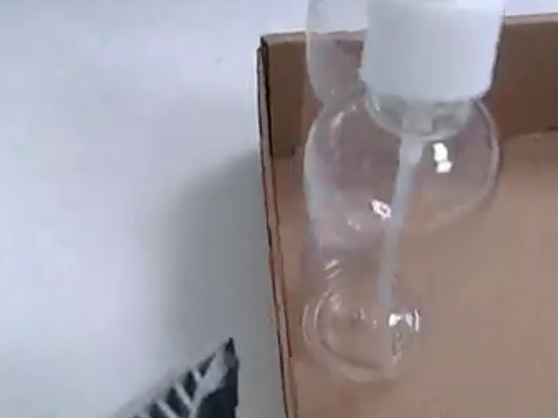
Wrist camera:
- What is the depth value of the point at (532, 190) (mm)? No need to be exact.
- 255 mm
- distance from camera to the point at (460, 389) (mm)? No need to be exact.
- 216 mm
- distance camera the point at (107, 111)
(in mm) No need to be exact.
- 281 mm
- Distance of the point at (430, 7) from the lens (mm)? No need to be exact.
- 135 mm
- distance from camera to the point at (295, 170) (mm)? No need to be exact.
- 261 mm
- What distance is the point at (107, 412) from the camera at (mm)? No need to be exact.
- 215 mm
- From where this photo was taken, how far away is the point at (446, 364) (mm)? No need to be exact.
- 221 mm
